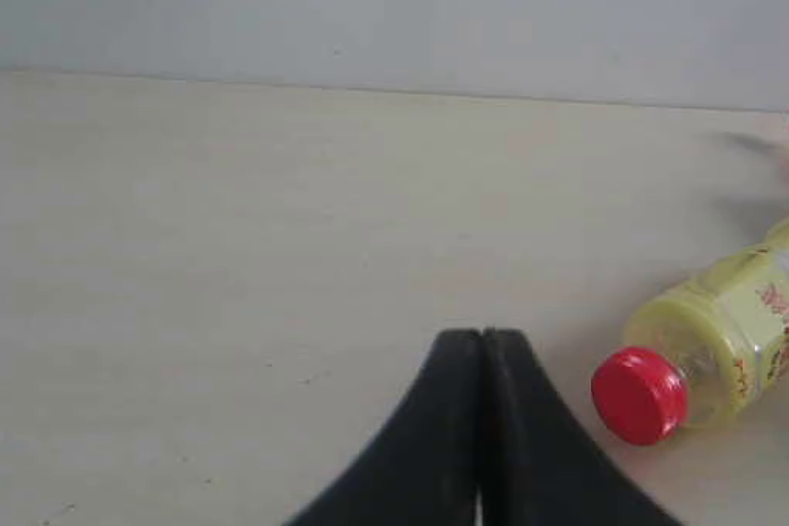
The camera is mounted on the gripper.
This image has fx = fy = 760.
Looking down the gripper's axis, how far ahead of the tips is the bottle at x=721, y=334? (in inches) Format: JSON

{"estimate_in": 7.7}

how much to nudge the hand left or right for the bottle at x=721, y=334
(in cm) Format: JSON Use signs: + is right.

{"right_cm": 10.6}

